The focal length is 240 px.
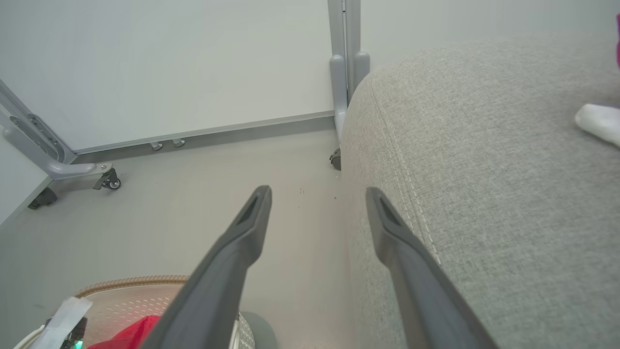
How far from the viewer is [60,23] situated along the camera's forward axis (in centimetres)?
54.1

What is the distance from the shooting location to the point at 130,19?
54.8 cm

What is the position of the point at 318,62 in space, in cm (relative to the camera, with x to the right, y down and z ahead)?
(2.8, -30.4, 63.7)

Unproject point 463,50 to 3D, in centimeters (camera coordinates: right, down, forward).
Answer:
(16.9, -13.6, 25.3)

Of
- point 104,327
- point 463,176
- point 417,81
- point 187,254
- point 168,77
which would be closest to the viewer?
point 463,176

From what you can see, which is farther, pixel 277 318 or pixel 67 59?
pixel 67 59

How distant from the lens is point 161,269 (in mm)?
524

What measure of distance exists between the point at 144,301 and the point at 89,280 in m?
0.300

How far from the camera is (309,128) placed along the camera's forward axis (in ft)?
2.637

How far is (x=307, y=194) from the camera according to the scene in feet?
1.996

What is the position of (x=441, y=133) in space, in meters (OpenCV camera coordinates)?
(0.100, -0.031, 0.176)

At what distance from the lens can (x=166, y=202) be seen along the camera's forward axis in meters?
0.670

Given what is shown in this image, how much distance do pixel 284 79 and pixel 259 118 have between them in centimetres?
15.3

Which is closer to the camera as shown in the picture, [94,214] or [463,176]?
[463,176]

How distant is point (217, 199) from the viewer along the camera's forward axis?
0.643m

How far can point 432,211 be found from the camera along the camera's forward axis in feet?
0.469

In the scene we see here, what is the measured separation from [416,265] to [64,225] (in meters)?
0.977

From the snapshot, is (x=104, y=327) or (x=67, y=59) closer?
(x=104, y=327)

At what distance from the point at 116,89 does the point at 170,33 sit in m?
0.255

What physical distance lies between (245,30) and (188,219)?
0.500 meters

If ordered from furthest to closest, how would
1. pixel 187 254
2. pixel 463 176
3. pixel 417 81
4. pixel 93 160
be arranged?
pixel 93 160
pixel 187 254
pixel 417 81
pixel 463 176

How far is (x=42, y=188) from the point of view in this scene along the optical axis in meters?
0.690

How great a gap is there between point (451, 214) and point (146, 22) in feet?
2.450
